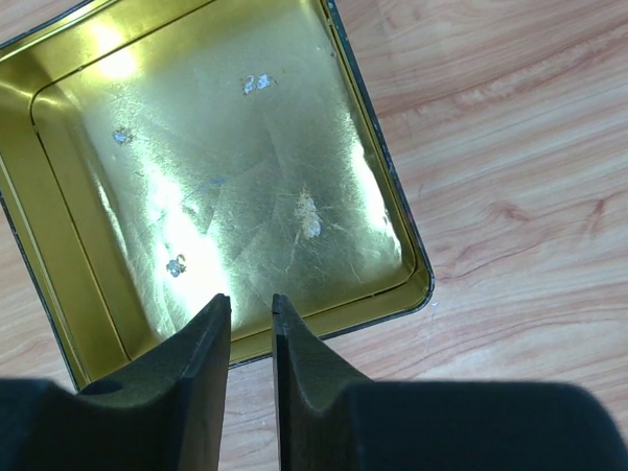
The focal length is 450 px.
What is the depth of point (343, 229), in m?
0.23
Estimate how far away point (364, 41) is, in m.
0.22
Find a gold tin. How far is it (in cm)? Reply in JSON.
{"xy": [172, 120], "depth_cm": 23.9}
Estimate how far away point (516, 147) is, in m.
0.21
